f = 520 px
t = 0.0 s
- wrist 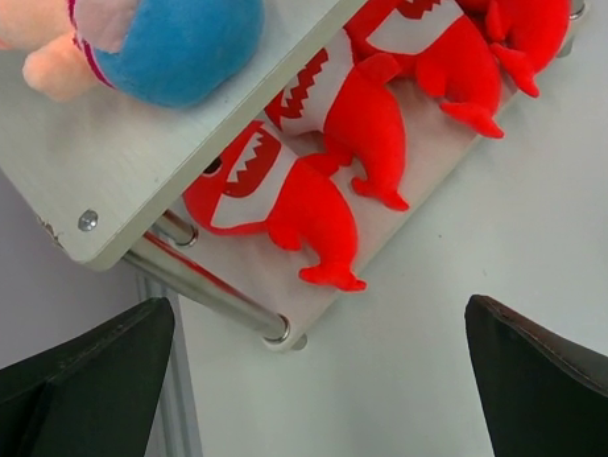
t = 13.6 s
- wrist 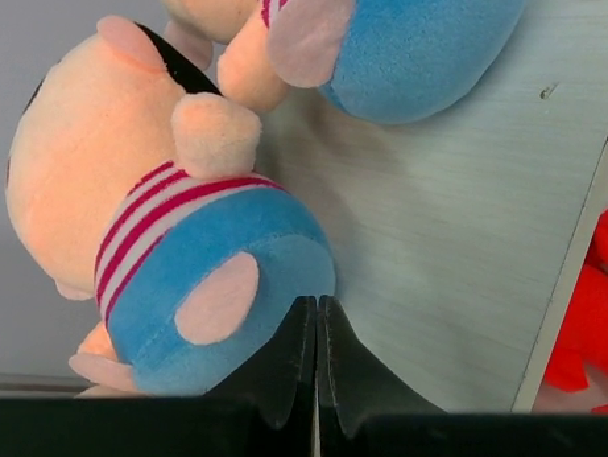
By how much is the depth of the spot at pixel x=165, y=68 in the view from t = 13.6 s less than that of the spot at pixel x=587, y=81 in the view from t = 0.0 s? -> 37.4cm
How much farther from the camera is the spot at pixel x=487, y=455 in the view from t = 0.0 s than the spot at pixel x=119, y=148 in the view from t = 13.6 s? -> 28.5cm
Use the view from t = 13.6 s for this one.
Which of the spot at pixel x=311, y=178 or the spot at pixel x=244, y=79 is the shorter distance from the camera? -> the spot at pixel x=244, y=79
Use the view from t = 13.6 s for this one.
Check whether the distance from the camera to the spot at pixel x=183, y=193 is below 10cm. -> nope
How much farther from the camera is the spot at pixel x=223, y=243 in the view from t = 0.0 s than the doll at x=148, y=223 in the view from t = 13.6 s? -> 40.3cm
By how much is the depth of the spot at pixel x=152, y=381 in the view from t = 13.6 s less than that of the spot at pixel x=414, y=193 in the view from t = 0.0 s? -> 36.7cm
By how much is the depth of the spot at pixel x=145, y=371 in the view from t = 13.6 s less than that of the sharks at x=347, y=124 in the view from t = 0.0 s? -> 34.9cm
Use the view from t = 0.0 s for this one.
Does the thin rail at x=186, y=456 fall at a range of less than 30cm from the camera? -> nope
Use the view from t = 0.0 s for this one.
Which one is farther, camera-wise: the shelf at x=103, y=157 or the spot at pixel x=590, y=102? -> the spot at pixel x=590, y=102
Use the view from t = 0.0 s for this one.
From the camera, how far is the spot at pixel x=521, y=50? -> about 51.3cm
